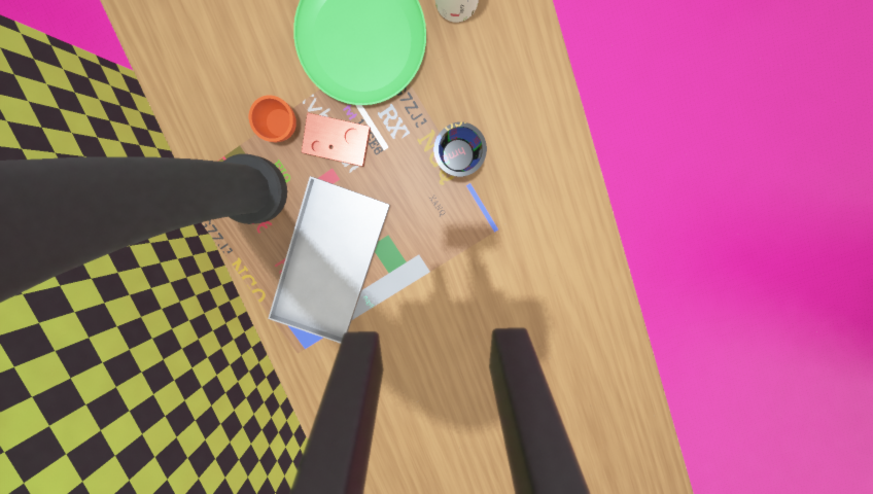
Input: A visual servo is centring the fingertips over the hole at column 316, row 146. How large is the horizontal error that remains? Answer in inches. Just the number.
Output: 7.8
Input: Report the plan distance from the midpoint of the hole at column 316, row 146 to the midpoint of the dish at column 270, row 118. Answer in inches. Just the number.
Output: 2.3
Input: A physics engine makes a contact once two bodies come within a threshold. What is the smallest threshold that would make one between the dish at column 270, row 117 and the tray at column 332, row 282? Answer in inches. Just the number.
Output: 2.1
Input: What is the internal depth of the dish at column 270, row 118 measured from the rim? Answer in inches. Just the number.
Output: 0.9
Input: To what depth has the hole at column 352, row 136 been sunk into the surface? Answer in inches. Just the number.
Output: 0.2
